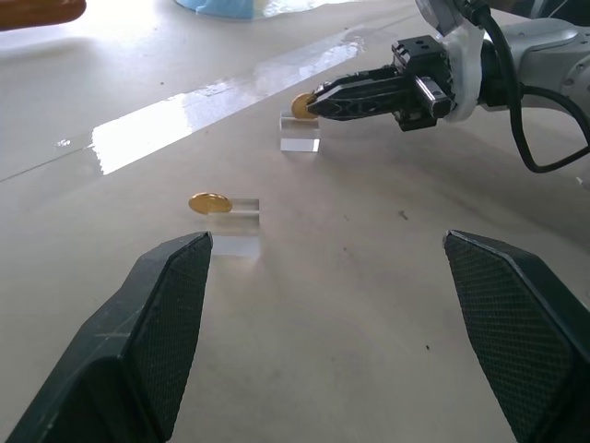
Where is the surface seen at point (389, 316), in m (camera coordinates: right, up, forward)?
(0.051, -0.051, 0.197)

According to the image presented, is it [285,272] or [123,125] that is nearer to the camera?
[285,272]

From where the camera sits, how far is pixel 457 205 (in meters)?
0.272

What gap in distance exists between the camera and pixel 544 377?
0.204ft

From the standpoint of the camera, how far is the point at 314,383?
0.169m

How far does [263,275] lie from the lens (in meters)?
0.210

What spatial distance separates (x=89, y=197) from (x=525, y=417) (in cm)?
26.0

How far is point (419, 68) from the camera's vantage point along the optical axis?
24.8cm

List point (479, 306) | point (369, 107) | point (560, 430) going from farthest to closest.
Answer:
point (369, 107) > point (479, 306) > point (560, 430)

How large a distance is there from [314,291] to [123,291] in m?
0.148

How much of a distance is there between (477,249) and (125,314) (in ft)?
0.251

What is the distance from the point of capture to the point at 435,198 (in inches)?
10.83

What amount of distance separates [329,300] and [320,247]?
0.039 meters

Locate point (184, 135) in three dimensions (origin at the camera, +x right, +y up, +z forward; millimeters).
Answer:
(-93, 74, 305)

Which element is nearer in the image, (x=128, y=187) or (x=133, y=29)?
(x=128, y=187)

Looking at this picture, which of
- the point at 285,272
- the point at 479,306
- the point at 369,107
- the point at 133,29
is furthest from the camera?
the point at 133,29

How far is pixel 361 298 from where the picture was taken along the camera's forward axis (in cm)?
20.4

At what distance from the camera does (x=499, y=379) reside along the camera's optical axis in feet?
0.247

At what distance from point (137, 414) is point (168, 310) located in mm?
18

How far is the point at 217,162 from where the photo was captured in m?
0.281

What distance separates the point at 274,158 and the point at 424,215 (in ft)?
0.407

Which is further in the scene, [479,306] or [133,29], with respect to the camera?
[133,29]

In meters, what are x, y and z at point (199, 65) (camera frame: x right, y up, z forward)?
(-0.106, 0.174, 0.398)
